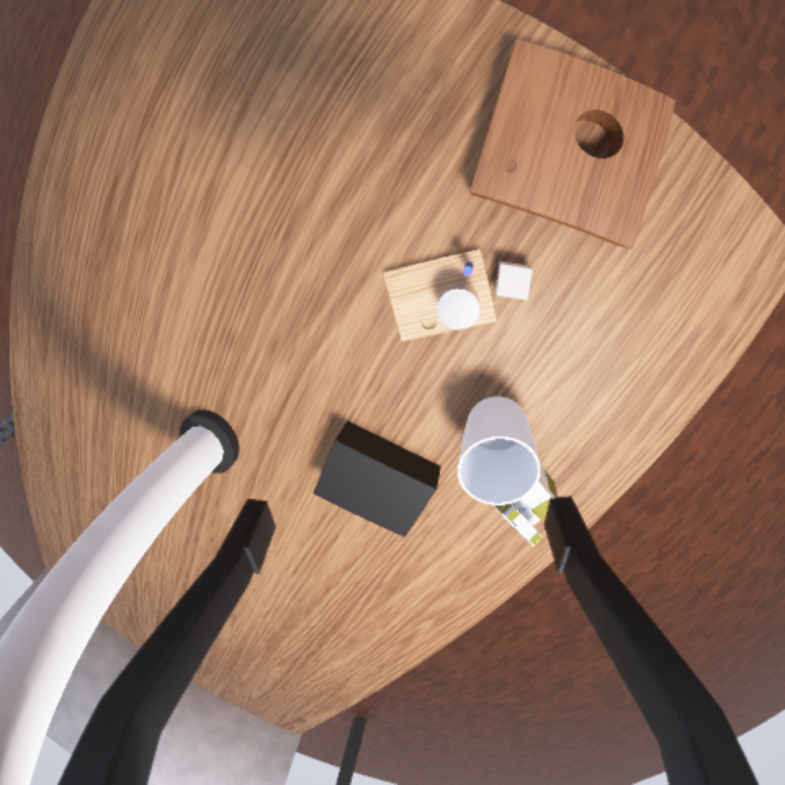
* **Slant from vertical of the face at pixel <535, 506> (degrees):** 90 deg
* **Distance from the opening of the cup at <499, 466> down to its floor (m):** 0.09 metres
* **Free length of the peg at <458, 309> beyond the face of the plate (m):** 0.04 metres
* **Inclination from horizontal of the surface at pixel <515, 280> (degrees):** 0 deg
